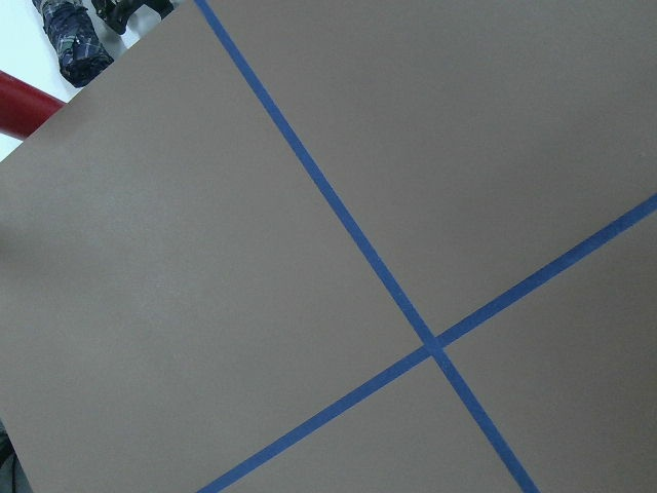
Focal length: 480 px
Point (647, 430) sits 33.4 cm from the camera.
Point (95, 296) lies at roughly 46.1 cm from the camera.
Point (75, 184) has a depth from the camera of 48.0 cm.
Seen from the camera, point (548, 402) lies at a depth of 35.2 cm.
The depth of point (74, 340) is 46.3 cm.
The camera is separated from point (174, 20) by 46.7 cm.
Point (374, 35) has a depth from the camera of 41.2 cm.
